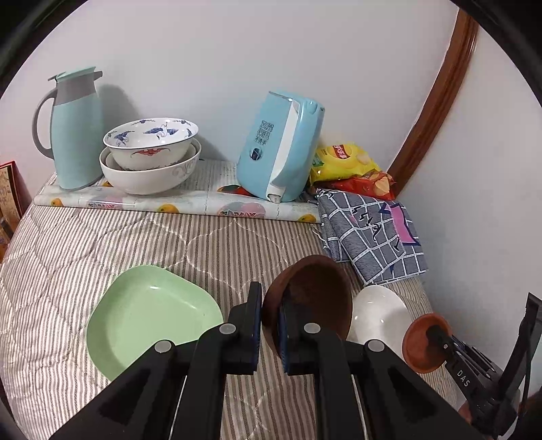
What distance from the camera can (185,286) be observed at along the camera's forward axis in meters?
0.21

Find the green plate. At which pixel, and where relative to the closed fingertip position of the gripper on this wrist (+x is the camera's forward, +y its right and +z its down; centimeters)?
[149,315], offset (6.8, -13.6, 5.8)

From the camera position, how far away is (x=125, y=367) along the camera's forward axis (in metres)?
0.15

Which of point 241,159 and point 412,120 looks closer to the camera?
point 241,159

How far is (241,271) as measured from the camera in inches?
11.44

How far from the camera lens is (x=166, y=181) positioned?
28.9cm

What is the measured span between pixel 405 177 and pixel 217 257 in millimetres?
619

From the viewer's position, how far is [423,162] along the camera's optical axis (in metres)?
0.48

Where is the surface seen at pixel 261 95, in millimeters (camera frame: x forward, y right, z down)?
(374, -13, -298)

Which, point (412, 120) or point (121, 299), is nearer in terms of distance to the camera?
point (121, 299)

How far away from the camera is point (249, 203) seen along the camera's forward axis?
34.6 cm

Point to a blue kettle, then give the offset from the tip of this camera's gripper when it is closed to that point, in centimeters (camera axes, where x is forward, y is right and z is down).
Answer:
(282, 145), offset (18.4, 2.4, -18.0)

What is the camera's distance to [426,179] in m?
0.48

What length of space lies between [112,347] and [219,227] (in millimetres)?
241

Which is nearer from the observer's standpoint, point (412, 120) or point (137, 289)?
point (137, 289)

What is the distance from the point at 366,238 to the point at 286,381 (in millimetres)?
270

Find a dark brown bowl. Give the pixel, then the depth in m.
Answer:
(315, 297), 0.124 m

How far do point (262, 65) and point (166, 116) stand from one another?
9.03 inches

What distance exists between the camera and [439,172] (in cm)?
42.8

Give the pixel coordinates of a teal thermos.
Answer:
[76,128]

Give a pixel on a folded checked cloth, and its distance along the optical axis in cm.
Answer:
(372, 237), 36.6 cm

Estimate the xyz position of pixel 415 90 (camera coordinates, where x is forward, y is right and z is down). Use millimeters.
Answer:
(366, 420, -412)

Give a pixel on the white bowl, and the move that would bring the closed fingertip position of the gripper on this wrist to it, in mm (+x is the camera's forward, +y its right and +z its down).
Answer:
(376, 315), offset (133, 163, 86)
